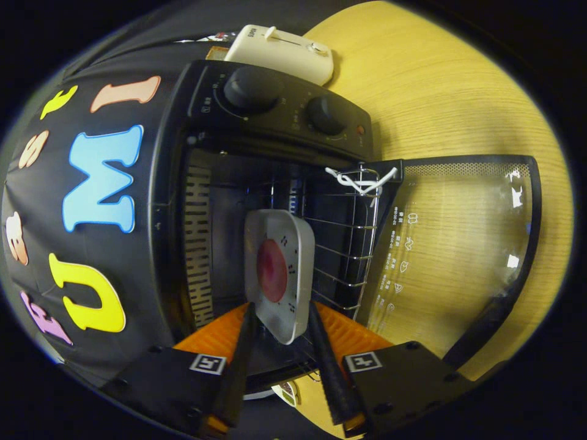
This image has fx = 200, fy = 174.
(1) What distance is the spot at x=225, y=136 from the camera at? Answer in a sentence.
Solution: The picture puts the spot at x=225, y=136 at a depth of 9.9 centimeters.
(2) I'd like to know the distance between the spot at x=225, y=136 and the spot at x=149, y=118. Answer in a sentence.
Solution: The spot at x=225, y=136 and the spot at x=149, y=118 are 64.5 centimeters apart.
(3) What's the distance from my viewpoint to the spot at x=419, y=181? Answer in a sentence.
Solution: In camera coordinates, the spot at x=419, y=181 has a depth of 14.2 centimeters.
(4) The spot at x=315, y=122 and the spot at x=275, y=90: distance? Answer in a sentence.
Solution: The distance from the spot at x=315, y=122 to the spot at x=275, y=90 is 4.0 centimeters.
